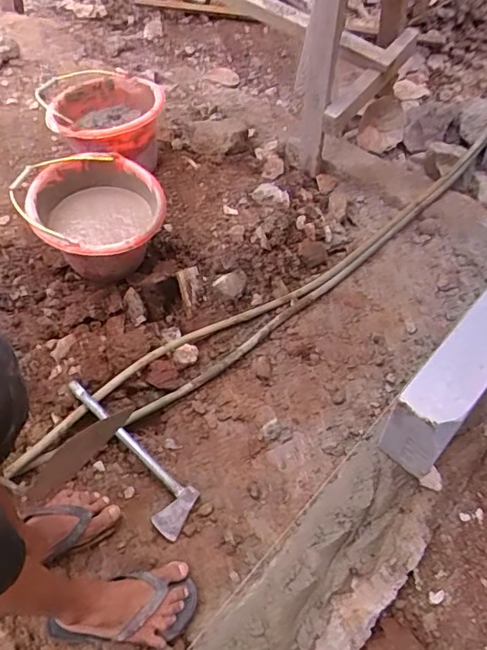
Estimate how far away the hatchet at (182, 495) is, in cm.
100.8
